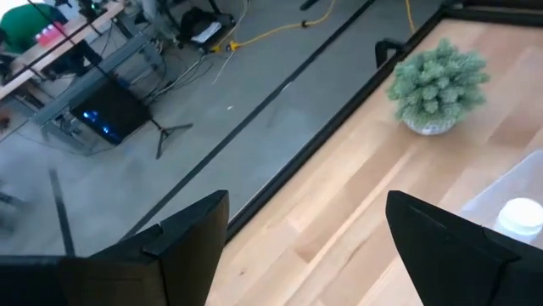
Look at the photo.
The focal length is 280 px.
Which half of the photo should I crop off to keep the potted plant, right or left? left
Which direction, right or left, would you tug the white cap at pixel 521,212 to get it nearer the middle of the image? left
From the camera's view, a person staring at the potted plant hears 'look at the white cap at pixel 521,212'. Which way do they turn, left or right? right
